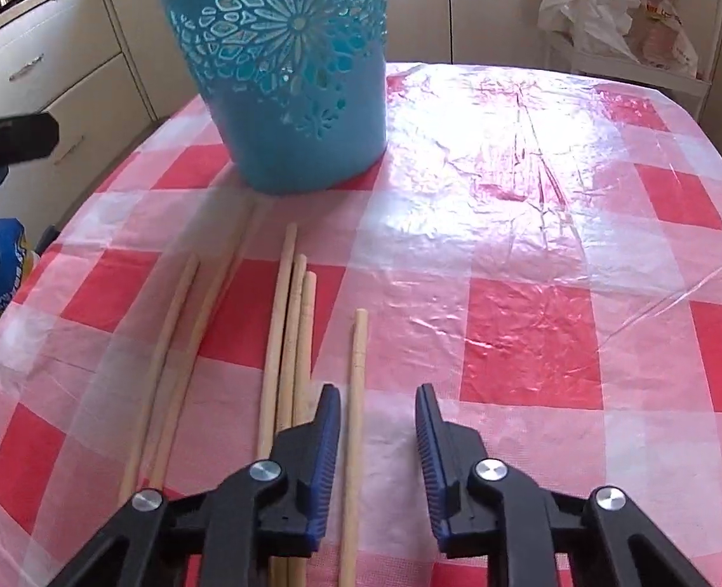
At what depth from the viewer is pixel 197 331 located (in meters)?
0.165

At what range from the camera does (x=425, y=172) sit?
0.704ft

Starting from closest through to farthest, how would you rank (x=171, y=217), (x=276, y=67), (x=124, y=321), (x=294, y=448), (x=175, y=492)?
(x=294, y=448) < (x=175, y=492) < (x=276, y=67) < (x=124, y=321) < (x=171, y=217)

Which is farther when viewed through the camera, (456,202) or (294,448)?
(456,202)

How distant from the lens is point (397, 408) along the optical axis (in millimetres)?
132

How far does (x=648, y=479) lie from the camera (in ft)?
0.314

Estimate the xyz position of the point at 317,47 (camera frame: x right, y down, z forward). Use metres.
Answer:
(-0.021, -0.109, 0.149)

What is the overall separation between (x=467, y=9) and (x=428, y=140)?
0.842m

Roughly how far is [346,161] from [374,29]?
0.249 ft

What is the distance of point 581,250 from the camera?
0.163 metres

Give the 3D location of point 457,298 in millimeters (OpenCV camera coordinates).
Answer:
(40, 2, 158)

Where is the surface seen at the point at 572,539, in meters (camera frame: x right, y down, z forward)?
(0.044, 0.051, 0.061)

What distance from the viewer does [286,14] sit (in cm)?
13.0

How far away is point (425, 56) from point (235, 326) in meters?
1.026

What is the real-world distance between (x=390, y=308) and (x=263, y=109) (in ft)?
0.371

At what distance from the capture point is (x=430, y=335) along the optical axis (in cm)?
14.9

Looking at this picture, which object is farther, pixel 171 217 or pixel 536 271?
pixel 171 217

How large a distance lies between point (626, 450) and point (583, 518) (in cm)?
6.3

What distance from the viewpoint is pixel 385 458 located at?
12.1 cm

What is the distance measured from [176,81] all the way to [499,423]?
1.470 metres

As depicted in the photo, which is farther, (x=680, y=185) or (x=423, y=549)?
(x=680, y=185)

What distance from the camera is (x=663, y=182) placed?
0.608 ft

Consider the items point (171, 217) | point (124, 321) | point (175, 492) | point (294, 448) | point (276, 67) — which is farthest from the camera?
point (171, 217)
